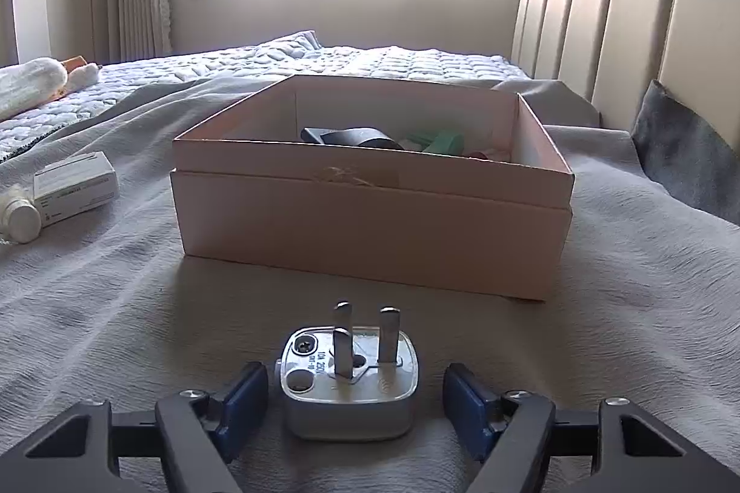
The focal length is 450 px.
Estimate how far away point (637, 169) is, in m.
0.373
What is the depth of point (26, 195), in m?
0.287
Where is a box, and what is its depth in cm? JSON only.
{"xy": [366, 227], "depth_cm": 21.2}
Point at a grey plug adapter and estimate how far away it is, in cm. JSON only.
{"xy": [348, 406], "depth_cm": 11.9}
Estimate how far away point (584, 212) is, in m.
0.287
